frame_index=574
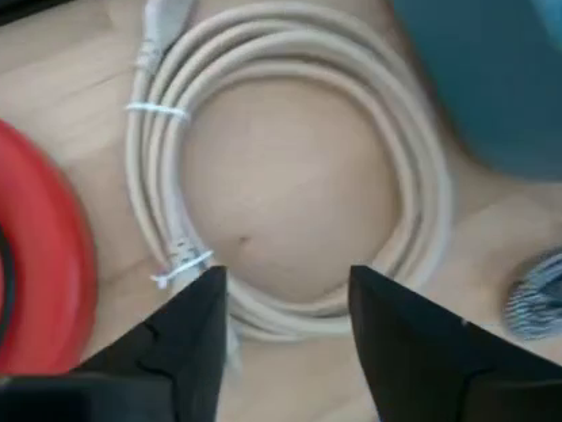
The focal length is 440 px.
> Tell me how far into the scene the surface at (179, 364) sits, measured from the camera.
Its depth is about 6.2 cm.
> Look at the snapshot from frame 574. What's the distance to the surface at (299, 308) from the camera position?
Maybe 18.4 cm.
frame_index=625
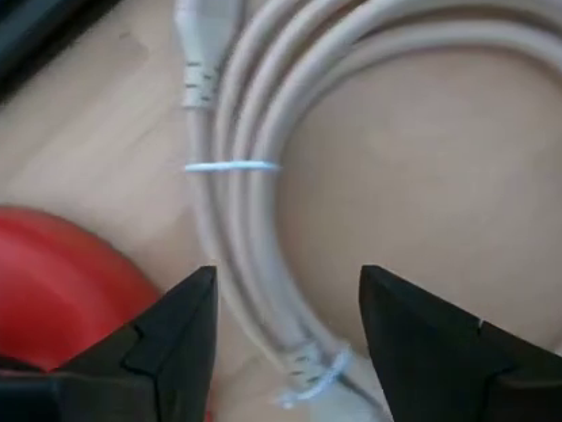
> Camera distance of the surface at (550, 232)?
12.8 cm.
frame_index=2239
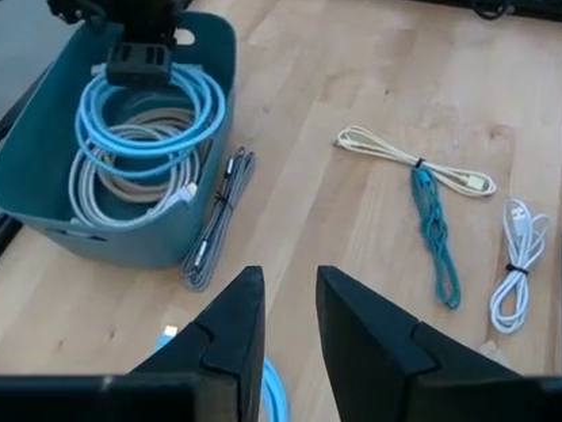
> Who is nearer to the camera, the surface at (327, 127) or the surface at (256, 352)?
Closer: the surface at (256, 352)
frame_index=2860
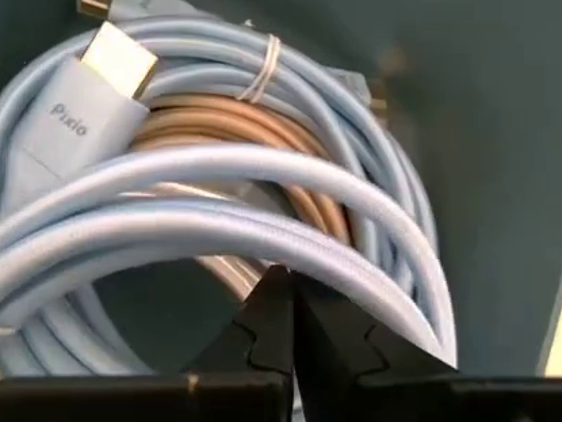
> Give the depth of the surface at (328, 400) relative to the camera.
7.4 cm.
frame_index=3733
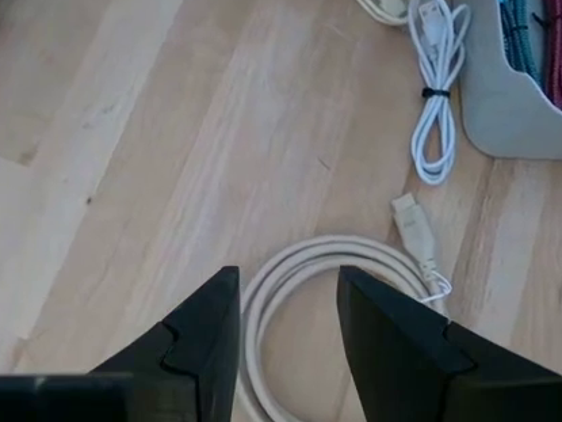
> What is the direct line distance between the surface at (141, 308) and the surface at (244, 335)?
Roughly 6.6 cm.
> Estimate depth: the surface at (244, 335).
The depth is 25.8 cm.
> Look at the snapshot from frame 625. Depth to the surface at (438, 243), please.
It's 13.0 cm away.
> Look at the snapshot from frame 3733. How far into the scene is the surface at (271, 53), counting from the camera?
Looks like 30.5 cm.
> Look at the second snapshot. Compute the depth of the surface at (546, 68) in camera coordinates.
Estimated at 12.5 cm.
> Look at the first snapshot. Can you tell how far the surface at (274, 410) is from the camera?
Close to 18.3 cm.
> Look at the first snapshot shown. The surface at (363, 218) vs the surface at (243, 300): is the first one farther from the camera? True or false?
true
